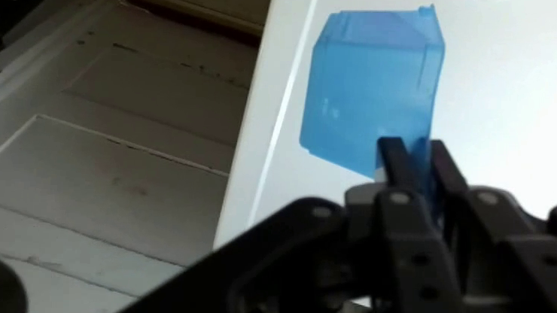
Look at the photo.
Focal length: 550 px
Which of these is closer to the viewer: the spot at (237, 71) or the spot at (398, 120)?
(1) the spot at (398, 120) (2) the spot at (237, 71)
1
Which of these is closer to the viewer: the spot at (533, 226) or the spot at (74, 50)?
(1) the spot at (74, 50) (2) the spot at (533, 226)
2
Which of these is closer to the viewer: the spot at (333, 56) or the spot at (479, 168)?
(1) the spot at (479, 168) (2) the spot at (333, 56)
2
